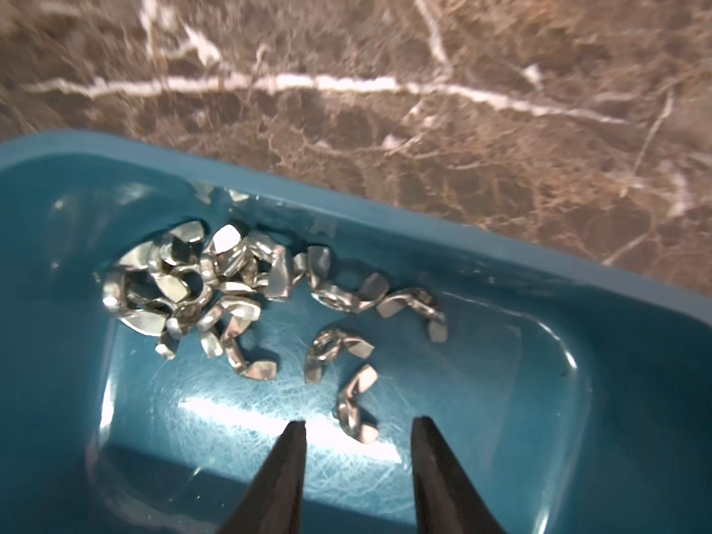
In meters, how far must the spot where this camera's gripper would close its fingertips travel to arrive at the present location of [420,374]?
0.06

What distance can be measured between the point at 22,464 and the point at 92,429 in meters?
0.03

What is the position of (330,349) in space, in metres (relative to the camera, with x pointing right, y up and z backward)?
(-0.012, -0.035, -0.137)

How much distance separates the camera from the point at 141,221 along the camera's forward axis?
12.4 centimetres

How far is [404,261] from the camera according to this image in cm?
13.3

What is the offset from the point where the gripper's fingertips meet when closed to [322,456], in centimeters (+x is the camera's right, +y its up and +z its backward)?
(-1.6, -3.3, -4.7)

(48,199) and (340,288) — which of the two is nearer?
(48,199)

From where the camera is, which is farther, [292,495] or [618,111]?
[618,111]

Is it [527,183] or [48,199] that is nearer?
[48,199]

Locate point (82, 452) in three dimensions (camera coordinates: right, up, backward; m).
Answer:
(-0.123, -0.078, -0.133)

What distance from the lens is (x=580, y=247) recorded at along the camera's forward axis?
14.3 centimetres

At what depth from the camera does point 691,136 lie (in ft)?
0.46

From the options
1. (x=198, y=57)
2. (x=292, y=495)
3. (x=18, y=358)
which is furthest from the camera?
(x=198, y=57)

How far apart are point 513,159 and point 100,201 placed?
0.17 m

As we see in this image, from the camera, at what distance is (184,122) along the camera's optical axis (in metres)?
0.14

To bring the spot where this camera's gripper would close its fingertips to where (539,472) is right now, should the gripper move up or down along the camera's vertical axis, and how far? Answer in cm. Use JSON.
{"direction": "down", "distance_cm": 4.1}

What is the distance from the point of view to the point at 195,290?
0.430 ft

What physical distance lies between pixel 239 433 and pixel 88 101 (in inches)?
6.37

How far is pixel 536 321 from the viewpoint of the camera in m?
0.14

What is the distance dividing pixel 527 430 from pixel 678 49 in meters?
0.18

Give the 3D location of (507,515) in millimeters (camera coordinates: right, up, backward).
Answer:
(72, -111, -144)

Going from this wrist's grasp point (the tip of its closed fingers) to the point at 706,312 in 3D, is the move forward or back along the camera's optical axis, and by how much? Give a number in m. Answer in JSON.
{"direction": "back", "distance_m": 0.018}

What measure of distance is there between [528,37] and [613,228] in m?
0.09

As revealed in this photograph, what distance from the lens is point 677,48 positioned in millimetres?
140

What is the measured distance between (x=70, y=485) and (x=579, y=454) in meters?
0.23

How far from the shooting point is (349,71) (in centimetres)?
13.9

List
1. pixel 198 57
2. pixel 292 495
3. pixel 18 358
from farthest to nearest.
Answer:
1. pixel 198 57
2. pixel 18 358
3. pixel 292 495
